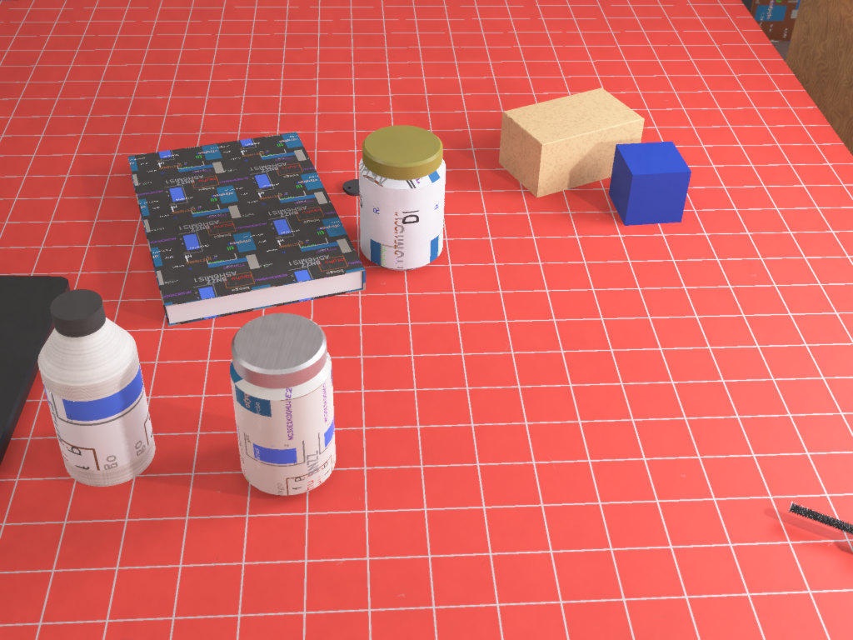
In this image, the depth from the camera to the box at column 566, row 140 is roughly 961 mm.
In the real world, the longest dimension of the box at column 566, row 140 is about 134 mm.
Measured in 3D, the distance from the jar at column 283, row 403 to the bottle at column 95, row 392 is 115 mm.
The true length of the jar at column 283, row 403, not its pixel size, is 116 mm.
